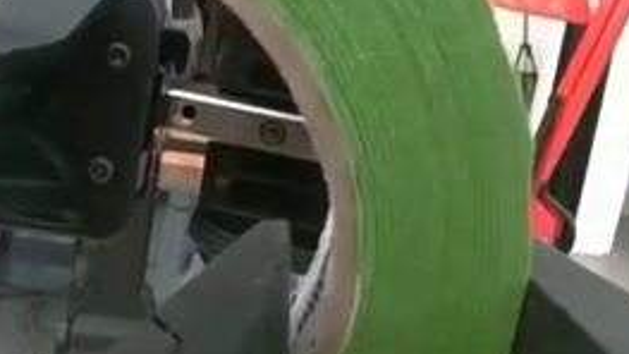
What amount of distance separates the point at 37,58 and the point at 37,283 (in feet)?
8.582

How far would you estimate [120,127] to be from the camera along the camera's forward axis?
16.3 cm

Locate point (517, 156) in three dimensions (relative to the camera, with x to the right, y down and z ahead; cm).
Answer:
(2.2, -0.2, 8.3)

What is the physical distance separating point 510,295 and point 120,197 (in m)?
0.101

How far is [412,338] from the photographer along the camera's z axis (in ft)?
0.291

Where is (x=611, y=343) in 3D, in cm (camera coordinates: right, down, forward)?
(2.7, 1.5, 7.2)

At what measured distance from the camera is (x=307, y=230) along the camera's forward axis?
189 millimetres

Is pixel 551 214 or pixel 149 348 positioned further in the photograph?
pixel 551 214

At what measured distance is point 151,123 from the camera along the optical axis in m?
0.172

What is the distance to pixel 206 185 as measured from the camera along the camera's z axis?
0.190m

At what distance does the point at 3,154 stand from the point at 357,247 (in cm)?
9.0

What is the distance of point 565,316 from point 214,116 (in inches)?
4.41

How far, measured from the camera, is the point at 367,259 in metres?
0.086

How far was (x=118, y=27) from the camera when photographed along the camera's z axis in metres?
0.159

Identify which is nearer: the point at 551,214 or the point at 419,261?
the point at 419,261

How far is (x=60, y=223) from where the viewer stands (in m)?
0.164

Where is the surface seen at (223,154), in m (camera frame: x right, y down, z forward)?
(-0.022, -0.006, 0.188)

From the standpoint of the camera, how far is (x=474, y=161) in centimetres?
8.3

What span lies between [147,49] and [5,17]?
28mm
